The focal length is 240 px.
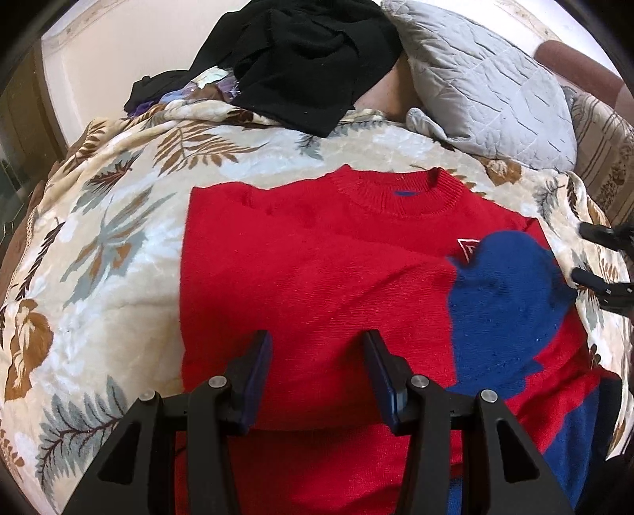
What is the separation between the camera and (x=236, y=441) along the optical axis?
10.3cm

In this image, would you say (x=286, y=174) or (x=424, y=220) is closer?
(x=424, y=220)

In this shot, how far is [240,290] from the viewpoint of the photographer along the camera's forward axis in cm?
13.8

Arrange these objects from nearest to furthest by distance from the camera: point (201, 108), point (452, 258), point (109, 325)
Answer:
point (109, 325), point (452, 258), point (201, 108)

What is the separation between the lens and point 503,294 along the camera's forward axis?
0.429ft

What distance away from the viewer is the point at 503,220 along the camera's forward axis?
0.227 metres

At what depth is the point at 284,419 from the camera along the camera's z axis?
10.8 cm

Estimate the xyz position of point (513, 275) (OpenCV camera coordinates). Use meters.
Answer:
(0.146, 0.001, 0.136)

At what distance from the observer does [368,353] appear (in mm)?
105

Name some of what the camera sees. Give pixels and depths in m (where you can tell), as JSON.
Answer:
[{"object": "leaf-print blanket", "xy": [99, 257]}, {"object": "red sweater", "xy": [317, 277], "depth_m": 0.146}]

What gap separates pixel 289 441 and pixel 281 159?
0.276m

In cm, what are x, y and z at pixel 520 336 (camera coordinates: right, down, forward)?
(14.0, 4.3, 11.8)

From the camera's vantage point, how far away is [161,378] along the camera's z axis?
12.0 centimetres

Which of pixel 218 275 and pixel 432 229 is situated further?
pixel 432 229

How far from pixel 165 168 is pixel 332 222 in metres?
0.230

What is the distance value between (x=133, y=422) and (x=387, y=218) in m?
0.219

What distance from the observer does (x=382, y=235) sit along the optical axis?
191 mm

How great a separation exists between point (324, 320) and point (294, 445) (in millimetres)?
72
